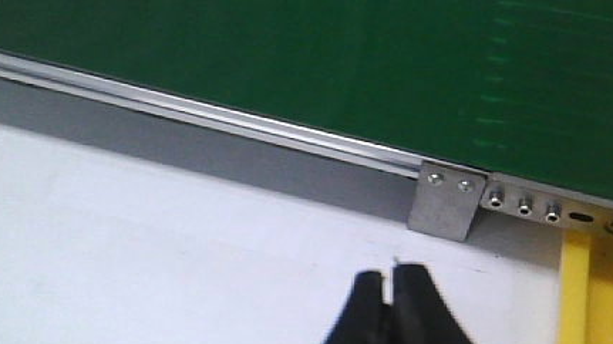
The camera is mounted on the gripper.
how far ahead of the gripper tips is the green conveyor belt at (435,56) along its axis approximately 273 millimetres
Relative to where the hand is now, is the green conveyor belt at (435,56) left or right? right
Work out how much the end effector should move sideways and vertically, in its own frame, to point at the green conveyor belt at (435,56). 23 millimetres to the right / 24 millimetres down
